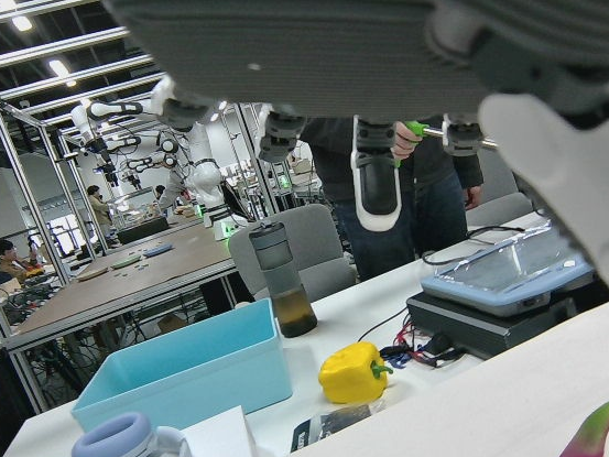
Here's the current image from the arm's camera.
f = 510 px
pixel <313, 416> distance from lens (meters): 0.702
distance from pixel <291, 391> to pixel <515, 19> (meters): 0.771
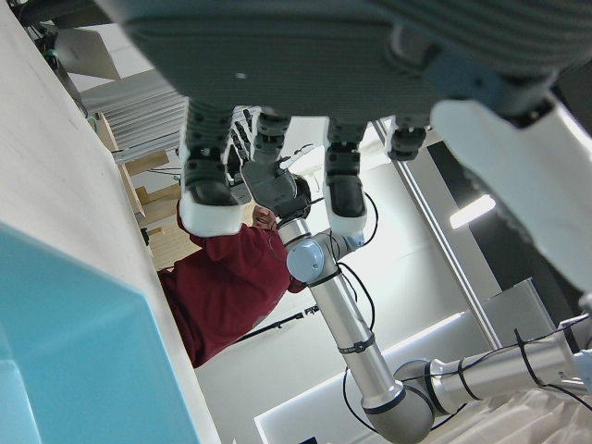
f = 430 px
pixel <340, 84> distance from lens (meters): 0.086
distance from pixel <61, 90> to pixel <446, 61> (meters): 1.154
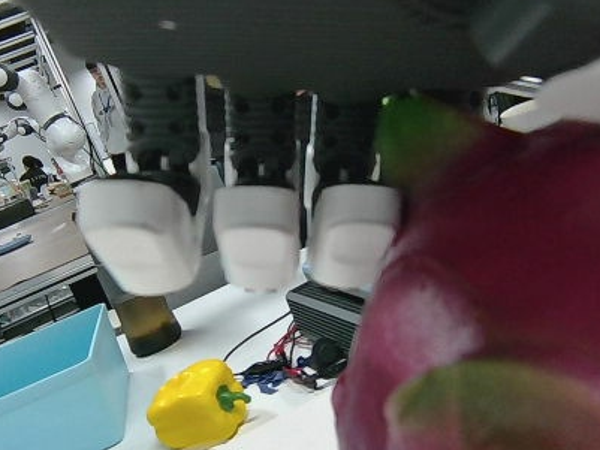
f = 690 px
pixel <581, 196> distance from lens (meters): 0.097
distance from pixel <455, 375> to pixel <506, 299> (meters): 0.012
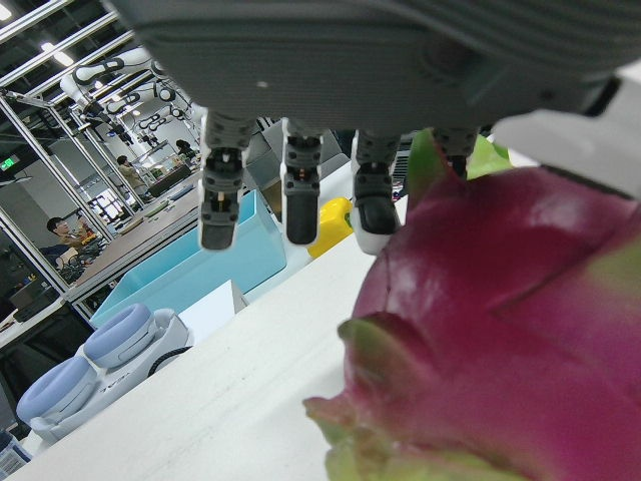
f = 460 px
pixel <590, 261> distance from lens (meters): 0.095
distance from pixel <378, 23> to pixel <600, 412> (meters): 0.081
